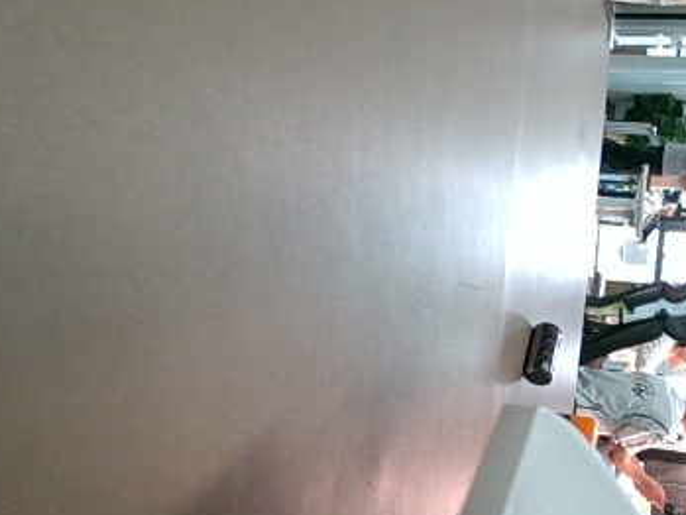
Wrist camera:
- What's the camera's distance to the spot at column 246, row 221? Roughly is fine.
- Maybe 23 cm.
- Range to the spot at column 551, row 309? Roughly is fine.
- Roughly 93 cm from the viewpoint.
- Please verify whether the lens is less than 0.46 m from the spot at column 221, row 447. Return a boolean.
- True
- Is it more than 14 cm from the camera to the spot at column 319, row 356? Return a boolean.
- True
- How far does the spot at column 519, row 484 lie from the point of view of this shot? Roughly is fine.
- Around 24 cm.
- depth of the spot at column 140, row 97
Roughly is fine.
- 18 cm or so.
